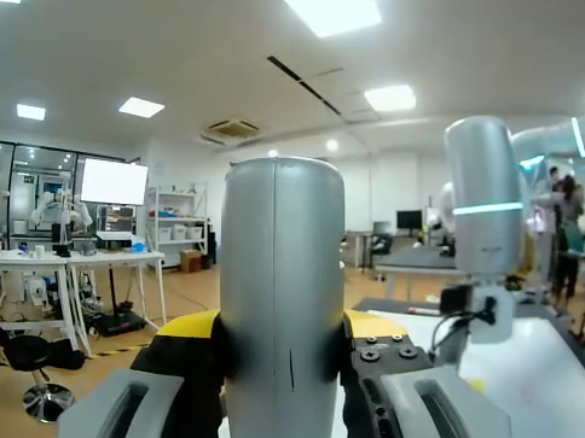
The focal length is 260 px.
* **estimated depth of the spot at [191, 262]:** 4.30 m
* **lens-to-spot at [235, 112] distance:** 3.54 m
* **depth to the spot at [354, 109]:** 3.43 m
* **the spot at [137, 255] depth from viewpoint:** 1.65 m
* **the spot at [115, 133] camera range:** 3.77 m
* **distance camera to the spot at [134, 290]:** 2.80 m
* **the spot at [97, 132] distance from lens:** 3.54 m
